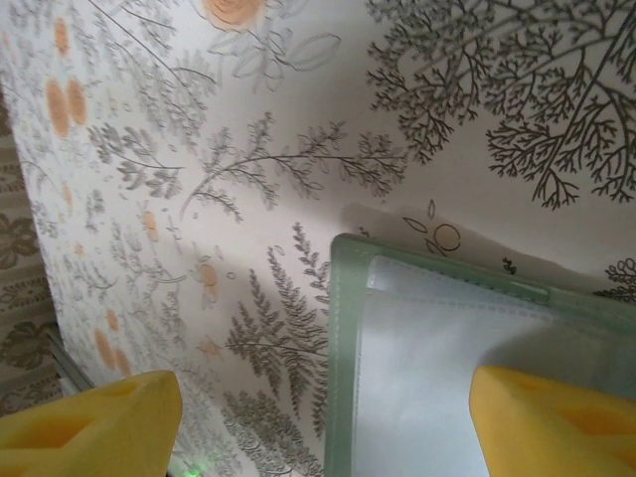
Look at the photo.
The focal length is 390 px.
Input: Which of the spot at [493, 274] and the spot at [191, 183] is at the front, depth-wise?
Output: The spot at [493, 274]
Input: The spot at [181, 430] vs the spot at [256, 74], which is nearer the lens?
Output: The spot at [256, 74]
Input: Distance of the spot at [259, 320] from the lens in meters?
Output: 0.171m
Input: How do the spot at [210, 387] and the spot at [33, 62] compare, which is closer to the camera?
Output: The spot at [210, 387]
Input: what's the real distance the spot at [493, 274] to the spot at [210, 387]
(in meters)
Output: 0.181m
